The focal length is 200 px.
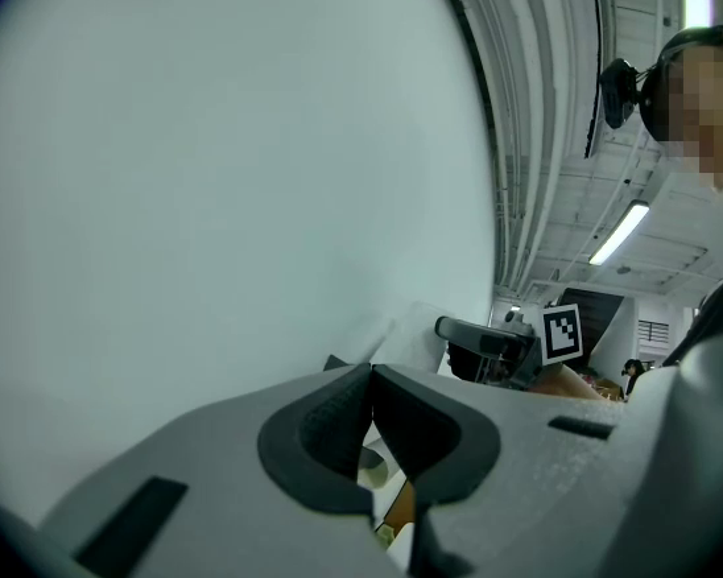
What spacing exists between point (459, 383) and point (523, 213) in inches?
91.86

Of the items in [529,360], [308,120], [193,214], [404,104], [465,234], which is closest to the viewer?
[193,214]

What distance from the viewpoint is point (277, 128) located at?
11.3 cm

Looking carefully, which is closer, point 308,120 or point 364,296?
point 308,120

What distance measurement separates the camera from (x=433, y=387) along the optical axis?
0.268ft

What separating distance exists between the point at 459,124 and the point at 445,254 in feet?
1.39

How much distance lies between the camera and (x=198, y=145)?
0.08 m

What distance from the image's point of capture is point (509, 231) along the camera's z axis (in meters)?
1.94

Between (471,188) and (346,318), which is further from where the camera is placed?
(471,188)

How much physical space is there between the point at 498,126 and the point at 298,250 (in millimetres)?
1480

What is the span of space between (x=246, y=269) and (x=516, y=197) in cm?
216.4

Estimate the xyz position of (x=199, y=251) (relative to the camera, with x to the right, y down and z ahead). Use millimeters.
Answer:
(-97, -21, 100)

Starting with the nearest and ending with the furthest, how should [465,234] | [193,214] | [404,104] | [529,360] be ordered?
[193,214] < [529,360] < [404,104] < [465,234]

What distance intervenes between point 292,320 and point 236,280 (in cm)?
5.8

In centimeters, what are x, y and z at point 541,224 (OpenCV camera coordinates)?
(176.4, -59.0, 147.6)

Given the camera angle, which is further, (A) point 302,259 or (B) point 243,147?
(A) point 302,259

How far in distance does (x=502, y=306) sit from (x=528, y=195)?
4353 millimetres

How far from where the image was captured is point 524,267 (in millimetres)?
2447

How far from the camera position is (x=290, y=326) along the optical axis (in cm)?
16.4

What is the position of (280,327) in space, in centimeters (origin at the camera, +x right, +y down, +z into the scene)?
(-6.6, 3.2, 15.7)

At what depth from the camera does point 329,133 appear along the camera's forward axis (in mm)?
147

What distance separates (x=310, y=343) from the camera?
18.5 cm

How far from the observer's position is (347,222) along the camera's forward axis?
192 mm
